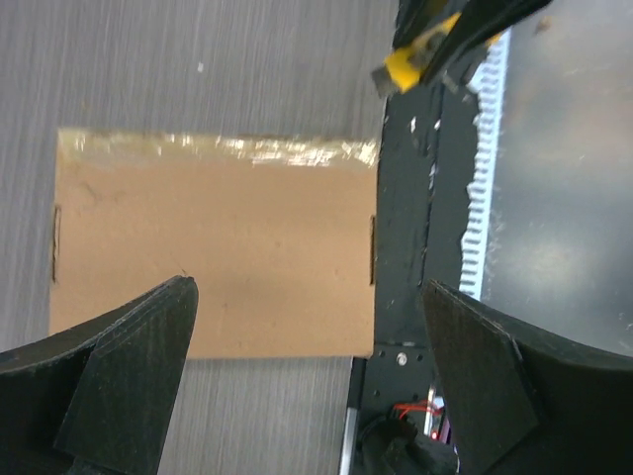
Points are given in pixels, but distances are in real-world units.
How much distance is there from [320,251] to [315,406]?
6.54 inches

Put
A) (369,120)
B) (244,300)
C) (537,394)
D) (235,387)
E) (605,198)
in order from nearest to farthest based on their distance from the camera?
1. (537,394)
2. (244,300)
3. (235,387)
4. (369,120)
5. (605,198)

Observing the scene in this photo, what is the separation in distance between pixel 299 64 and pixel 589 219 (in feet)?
1.185

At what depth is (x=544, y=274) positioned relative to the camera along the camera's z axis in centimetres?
42.1

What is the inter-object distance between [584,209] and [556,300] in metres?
0.107

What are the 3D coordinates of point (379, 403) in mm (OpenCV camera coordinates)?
(62, 165, 390)

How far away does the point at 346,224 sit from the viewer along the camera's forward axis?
1.086 feet

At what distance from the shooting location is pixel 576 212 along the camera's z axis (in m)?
0.429

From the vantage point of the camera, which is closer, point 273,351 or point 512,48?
point 273,351

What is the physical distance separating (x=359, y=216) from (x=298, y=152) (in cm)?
7.5

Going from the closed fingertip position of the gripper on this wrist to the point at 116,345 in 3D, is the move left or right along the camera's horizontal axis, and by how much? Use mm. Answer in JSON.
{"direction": "left", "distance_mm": 43}

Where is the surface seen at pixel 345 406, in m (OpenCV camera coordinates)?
(0.028, 0.168, 0.390)

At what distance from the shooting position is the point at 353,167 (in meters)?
0.334

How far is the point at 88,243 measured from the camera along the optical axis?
0.304 meters

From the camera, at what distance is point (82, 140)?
1.000 ft

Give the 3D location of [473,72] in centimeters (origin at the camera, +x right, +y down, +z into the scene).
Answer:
(16.8, -17.9, 41.4)

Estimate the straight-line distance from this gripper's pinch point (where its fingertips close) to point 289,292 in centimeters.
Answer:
17.8

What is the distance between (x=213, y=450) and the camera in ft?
1.219

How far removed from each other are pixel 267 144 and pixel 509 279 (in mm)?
291

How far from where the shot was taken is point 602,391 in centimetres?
5.7

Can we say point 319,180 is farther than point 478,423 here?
Yes

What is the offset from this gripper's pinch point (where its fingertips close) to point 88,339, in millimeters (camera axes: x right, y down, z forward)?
(-48, 4, -64)

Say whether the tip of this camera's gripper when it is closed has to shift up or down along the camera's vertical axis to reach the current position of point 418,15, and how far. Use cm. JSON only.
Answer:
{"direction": "up", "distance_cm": 14.4}

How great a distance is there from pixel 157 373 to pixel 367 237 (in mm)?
241

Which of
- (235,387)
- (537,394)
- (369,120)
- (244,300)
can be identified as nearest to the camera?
(537,394)

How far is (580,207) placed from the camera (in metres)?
0.430
